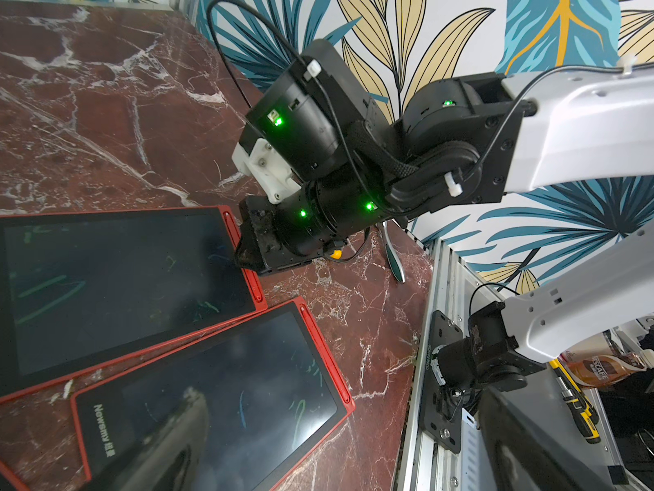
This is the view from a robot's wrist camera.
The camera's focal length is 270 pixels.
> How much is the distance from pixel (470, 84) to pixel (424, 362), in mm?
367 mm
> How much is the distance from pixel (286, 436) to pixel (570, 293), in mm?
324 mm
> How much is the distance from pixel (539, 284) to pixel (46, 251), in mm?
844 mm
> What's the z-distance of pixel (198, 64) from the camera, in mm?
505 mm
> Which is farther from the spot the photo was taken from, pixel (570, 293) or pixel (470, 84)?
pixel (570, 293)
